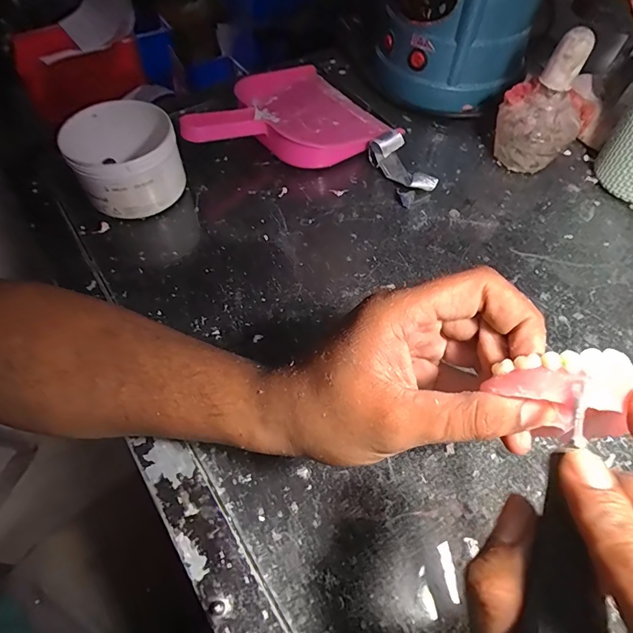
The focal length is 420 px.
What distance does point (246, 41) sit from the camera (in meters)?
0.777

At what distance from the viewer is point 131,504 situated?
495 mm

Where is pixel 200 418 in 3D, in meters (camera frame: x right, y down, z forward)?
(-0.060, 0.053, 0.221)

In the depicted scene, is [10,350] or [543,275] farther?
[543,275]

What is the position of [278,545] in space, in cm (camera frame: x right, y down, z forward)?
(-2.2, 13.4, 24.6)

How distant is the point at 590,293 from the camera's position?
0.351 m

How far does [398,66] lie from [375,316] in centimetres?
40.2

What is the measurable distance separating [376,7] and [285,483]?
0.501m

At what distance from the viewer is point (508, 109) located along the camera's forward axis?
39.9 centimetres

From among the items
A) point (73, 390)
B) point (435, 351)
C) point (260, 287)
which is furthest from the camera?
point (260, 287)

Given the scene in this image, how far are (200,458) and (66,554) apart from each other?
0.983 feet

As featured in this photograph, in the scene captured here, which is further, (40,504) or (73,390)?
(40,504)

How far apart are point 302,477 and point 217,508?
0.055 m

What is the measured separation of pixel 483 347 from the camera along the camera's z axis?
194 millimetres

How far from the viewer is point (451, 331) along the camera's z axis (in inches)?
7.81

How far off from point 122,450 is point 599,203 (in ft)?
3.736

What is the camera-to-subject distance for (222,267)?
360mm

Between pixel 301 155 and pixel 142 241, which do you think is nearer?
pixel 142 241

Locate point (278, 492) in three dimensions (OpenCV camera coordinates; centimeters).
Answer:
(-2.3, 10.9, 26.1)

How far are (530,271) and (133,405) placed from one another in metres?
0.324

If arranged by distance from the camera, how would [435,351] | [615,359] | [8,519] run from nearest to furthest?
[615,359]
[435,351]
[8,519]

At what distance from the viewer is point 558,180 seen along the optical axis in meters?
0.426

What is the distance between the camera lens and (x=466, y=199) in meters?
0.408
